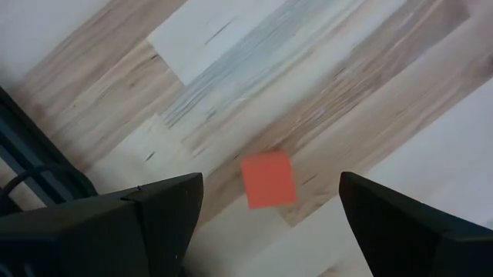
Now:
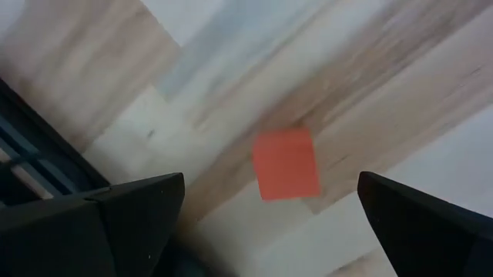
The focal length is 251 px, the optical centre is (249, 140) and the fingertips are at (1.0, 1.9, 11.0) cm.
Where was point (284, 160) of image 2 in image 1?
[267, 173]
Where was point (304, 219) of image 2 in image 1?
[283, 231]
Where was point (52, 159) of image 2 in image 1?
[57, 172]
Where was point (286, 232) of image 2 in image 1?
[267, 244]
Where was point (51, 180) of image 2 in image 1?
[51, 194]
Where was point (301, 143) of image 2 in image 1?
[282, 161]
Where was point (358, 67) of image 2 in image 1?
[322, 104]
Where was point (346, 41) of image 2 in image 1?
[314, 85]
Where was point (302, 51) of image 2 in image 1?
[281, 91]
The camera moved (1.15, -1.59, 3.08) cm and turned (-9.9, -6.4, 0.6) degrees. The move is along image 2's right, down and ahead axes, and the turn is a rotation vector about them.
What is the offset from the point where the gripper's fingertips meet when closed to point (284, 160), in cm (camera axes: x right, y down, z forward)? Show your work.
Match in image 1: (267, 173)
Lens distortion: small
Without the rotation = (267, 173) rotated by (9.9, 6.4, -0.6) degrees = (295, 129)
Disparity in y = 129 - 160 = -31 px
Pixels from centre = 129 - 140 = -11 px
Depth = (focal length * move down - pixels from centre * move ahead) / disparity = (251 * (-1.59) - (-11) * 3.08) / (-31) = (-399.09 - (-33.88)) / (-31) = -365.21 / (-31) = 11.8 cm
Right of the camera = (x - centre x) * depth / focal length = (284 - 249) * 11.8 / 251 = 1.6 cm
Down from the camera = (y - centre y) * depth / focal length = (160 - 140) * 11.8 / 251 = 0.9 cm
Offset = (right, down, depth) - fingertips = (1.6, 0.9, 11.8) - (1.0, 1.9, 11.0) = (0.6, -1.0, 0.8) cm
Between the fingers? maybe
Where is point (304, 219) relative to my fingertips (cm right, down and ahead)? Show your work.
Match in image 1: (283, 231)
Lens distortion: small
Without the rotation = (283, 231) rotated by (9.9, 6.4, -0.6) degrees = (311, 185)
Disparity in y = 185 - 219 = -34 px
Pixels from centre = 185 - 140 = 45 px
Depth = (focal length * move down - pixels from centre * move ahead) / disparity = (251 * (-1.59) - 45 * 3.08) / (-34) = (-399.09 - 138.6) / (-34) = -537.69 / (-34) = 15.8 cm
Right of the camera = (x - centre x) * depth / focal length = (304 - 249) * 15.8 / 251 = 3.5 cm
Down from the camera = (y - centre y) * depth / focal length = (219 - 140) * 15.8 / 251 = 5.0 cm
Offset = (right, down, depth) - fingertips = (3.5, 5.0, 15.8) - (1.0, 1.9, 11.0) = (2.5, 3.1, 4.8) cm
Between the fingers? no
